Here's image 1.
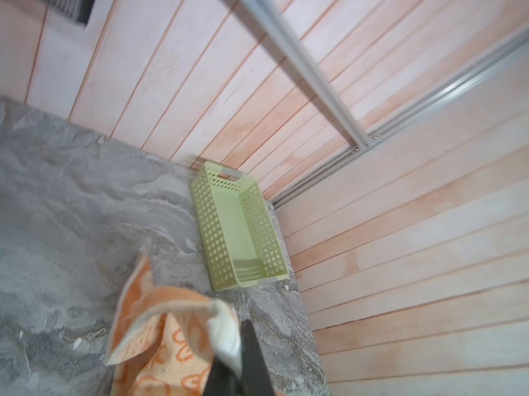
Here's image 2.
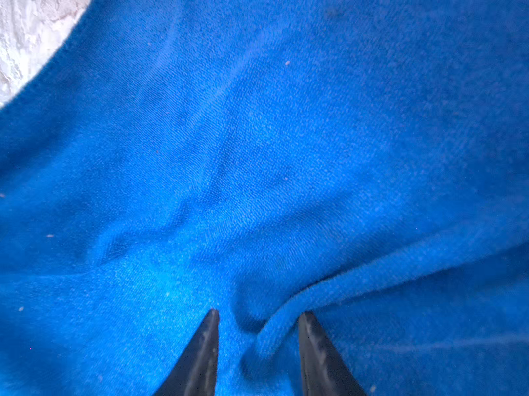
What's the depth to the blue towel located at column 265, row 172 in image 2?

9.5 cm

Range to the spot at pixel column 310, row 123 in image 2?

8.7 cm

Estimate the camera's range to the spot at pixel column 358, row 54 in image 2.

8.1 cm

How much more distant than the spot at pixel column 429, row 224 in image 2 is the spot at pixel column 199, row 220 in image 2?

3.3 cm

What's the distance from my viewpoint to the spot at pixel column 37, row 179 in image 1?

31.9 cm

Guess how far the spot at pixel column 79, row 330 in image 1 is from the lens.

28.0 cm

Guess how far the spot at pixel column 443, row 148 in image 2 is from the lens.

7.4 cm

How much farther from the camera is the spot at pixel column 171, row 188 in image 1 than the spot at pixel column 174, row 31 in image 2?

42.7 cm

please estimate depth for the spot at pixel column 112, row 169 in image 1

43.1 cm

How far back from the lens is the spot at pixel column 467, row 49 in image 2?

7.1 cm

